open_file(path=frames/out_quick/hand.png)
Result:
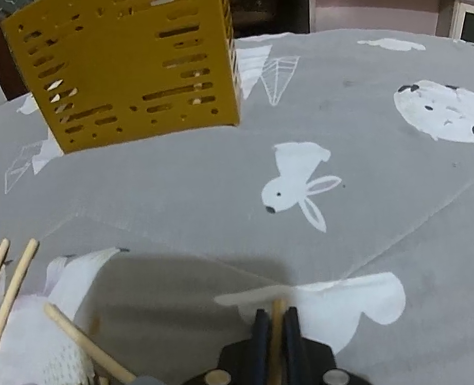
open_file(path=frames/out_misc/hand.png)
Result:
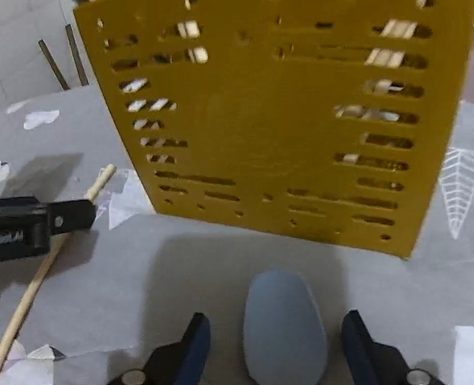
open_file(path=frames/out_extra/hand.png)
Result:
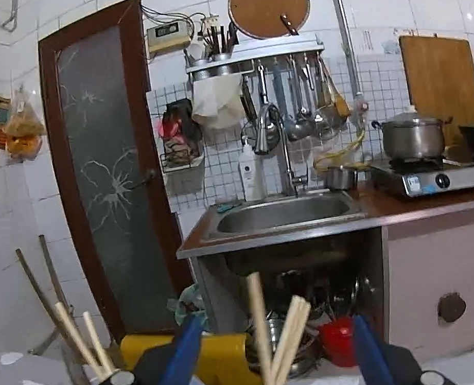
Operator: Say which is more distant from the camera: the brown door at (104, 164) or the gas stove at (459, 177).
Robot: the brown door
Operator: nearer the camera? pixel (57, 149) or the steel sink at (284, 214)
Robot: the steel sink at (284, 214)
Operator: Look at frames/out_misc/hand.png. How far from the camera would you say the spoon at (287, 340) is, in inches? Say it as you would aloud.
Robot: four inches
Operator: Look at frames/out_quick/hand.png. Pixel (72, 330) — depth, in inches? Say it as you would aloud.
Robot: five inches
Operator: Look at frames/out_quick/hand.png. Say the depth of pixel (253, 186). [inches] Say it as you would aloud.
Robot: seven inches
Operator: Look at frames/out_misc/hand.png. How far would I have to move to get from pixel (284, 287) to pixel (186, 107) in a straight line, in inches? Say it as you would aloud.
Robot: three inches
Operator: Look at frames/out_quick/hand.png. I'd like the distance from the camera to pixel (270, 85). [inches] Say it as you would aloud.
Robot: ten inches
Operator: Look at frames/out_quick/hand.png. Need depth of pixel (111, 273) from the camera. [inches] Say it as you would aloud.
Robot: six inches
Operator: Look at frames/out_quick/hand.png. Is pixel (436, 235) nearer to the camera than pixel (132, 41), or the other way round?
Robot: pixel (436, 235)
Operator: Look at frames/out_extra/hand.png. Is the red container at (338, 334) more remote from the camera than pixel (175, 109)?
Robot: nope
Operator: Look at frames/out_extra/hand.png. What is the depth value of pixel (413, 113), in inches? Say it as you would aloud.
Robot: thirty-nine inches
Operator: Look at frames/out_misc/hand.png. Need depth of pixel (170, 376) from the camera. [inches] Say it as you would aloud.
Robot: three inches
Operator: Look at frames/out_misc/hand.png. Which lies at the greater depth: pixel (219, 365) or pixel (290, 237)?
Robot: pixel (290, 237)
